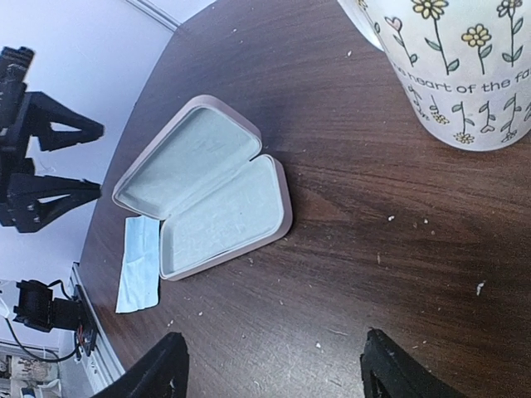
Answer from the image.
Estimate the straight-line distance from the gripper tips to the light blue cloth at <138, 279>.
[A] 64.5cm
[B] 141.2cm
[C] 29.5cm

C

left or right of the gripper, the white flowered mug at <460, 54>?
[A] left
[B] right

B

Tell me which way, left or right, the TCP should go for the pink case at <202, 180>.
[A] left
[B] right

A

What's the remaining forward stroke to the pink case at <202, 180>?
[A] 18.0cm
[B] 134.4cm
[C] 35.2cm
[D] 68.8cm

A

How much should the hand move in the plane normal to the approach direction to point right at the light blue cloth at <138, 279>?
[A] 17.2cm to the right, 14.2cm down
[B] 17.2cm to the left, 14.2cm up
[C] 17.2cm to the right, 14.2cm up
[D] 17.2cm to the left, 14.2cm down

D

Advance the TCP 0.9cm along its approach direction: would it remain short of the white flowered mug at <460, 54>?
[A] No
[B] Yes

B

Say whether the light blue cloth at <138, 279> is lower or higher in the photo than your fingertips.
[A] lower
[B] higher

B

